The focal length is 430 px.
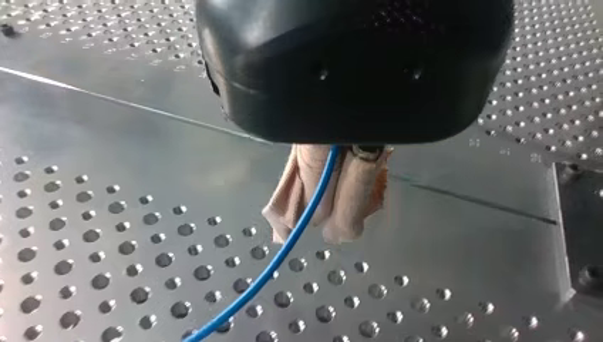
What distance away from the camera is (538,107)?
326mm

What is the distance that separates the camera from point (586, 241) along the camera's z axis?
0.750 feet

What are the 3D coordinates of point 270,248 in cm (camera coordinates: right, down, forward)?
(-1.8, 3.2, 21.6)

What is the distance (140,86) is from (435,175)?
211mm

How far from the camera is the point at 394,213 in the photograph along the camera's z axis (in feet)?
0.79

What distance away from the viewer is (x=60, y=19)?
0.37 m

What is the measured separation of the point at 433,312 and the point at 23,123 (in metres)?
0.26

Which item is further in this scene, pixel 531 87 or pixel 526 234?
pixel 531 87

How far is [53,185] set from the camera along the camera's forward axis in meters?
0.23

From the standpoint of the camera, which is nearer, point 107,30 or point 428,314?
point 428,314

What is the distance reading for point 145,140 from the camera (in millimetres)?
266

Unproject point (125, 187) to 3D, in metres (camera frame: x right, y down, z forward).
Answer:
(-0.099, 0.002, 0.237)

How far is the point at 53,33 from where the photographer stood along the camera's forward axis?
1.145 feet

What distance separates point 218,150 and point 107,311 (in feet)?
0.37

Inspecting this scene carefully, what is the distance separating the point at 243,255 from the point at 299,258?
27 millimetres

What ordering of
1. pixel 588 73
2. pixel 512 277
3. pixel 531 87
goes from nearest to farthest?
pixel 512 277, pixel 531 87, pixel 588 73

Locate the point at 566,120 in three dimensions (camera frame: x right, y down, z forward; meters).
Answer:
(0.190, -0.047, 0.316)

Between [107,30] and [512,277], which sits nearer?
[512,277]

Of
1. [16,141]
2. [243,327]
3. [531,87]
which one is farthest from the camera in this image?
[531,87]

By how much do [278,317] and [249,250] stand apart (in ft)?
0.13

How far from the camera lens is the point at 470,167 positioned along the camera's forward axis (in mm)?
271

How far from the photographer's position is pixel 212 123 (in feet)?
0.93

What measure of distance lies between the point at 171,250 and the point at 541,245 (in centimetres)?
19.2
